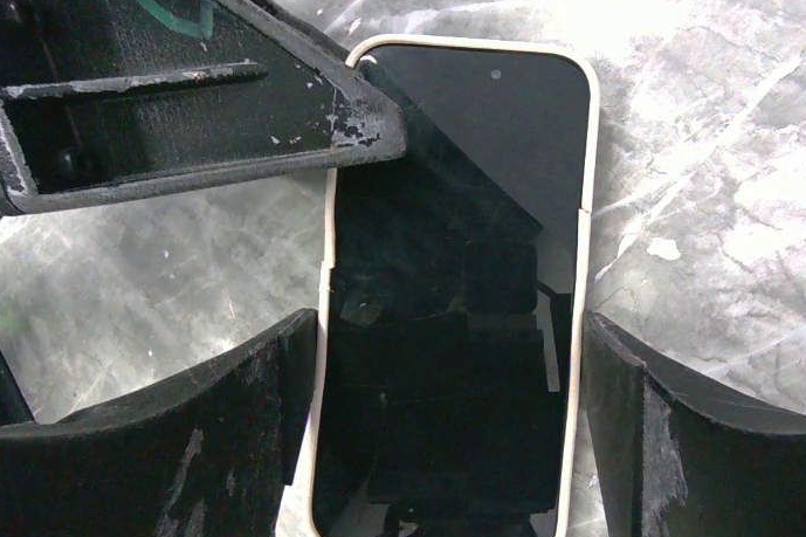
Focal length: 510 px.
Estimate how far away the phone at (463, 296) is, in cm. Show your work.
True span ≈ 7.4 cm
Endpoints: (322, 286), (584, 305)
Span in pixels = sqrt((584 - 322)^2 + (305 - 286)^2) = 263 px
Distance = focal length * true span / span in pixels = 510 * 7.4 / 263 = 14.3 cm
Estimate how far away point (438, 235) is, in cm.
14.3
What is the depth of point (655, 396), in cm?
8.6
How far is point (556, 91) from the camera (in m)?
0.144
